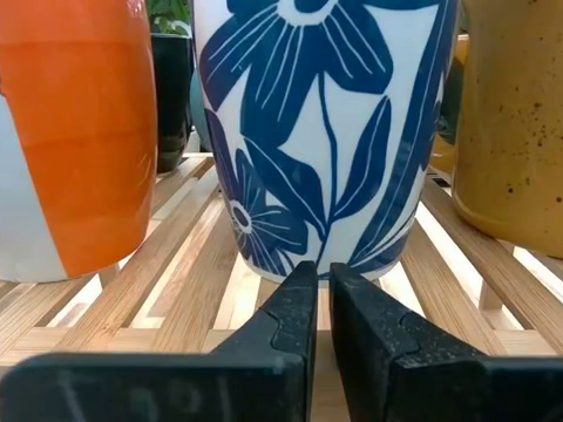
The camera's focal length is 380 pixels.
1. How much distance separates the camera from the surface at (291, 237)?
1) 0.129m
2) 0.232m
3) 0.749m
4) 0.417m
1
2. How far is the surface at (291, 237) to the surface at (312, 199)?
0.017m
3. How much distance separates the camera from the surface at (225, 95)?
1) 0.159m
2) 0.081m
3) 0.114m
3
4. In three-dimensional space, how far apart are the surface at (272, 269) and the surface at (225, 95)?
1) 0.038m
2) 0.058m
2
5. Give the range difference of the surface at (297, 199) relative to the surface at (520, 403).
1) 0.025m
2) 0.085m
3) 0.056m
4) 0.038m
2
